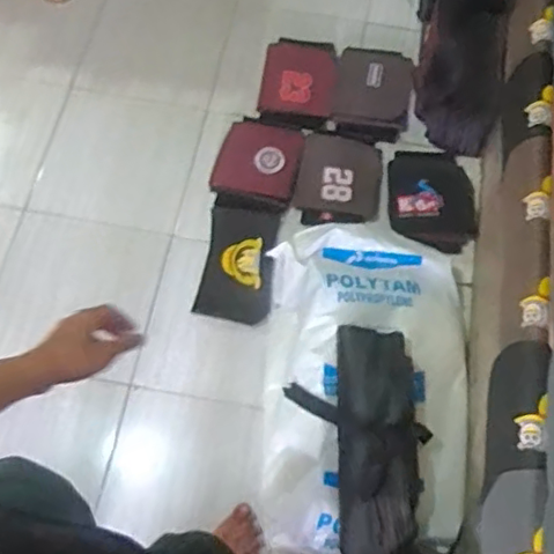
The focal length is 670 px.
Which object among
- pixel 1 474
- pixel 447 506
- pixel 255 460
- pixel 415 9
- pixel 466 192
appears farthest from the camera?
pixel 415 9

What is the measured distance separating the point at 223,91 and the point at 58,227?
0.606 meters

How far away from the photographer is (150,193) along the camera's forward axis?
1.884 m

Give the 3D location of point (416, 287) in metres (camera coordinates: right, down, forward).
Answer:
(0.334, 0.025, 1.599)

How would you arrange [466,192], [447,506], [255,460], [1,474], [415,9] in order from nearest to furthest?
1. [1,474]
2. [447,506]
3. [255,460]
4. [466,192]
5. [415,9]

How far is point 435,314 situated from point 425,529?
470 mm

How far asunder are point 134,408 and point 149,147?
2.448 feet

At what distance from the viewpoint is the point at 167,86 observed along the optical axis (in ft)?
6.538

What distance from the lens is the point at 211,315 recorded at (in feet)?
5.700

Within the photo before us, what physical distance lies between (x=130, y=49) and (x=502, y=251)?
1274 millimetres

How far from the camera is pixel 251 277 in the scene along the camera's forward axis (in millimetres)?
1741

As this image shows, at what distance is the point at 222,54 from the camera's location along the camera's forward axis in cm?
200.8

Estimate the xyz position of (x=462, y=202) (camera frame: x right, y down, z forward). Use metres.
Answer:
(0.499, -0.200, 1.792)

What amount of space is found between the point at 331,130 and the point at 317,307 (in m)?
0.561

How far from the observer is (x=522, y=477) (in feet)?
2.629

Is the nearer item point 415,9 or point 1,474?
point 1,474

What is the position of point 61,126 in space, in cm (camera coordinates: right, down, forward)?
(-64.2, -45.0, 202.5)

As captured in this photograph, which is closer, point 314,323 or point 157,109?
point 314,323

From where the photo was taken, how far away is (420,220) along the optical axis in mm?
1769

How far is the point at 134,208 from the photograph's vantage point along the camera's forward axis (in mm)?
1870

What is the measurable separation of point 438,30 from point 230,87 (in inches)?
24.58

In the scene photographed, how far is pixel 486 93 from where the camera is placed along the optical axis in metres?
1.735
